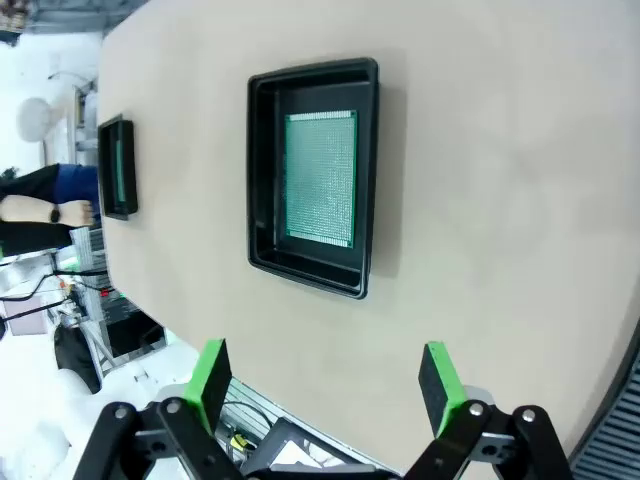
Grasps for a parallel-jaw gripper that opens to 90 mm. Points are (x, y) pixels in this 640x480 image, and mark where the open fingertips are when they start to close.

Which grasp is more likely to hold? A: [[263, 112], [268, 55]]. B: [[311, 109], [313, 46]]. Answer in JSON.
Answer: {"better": "B", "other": "finger_hits_object"}

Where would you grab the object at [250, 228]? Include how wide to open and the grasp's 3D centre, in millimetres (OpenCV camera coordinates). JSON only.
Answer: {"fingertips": [[357, 157], [409, 159]], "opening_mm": 47, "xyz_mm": [50, -72, 274]}

